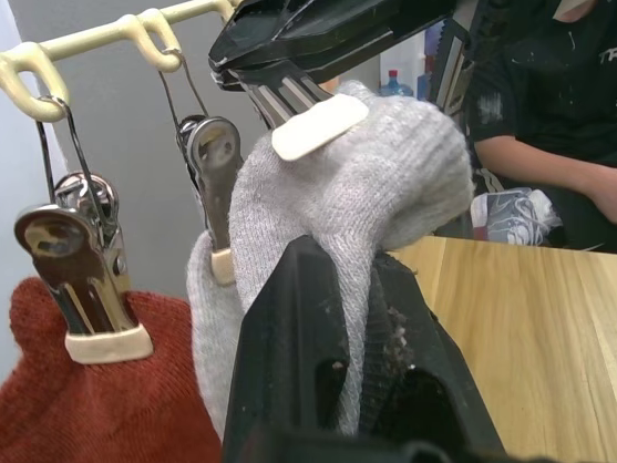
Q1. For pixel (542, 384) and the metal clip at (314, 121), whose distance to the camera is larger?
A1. Pixel (542, 384).

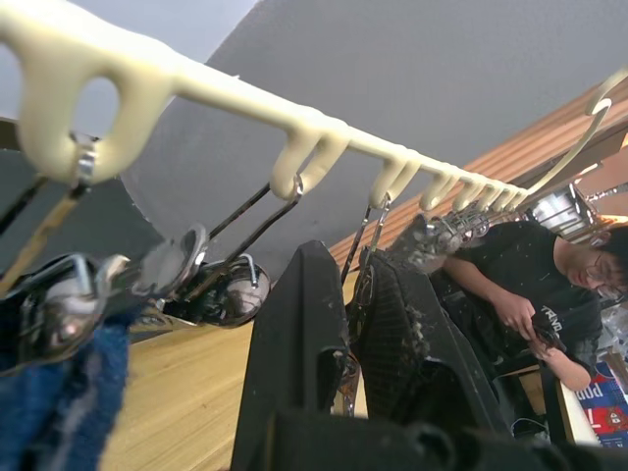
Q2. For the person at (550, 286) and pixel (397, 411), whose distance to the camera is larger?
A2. The person at (550, 286).

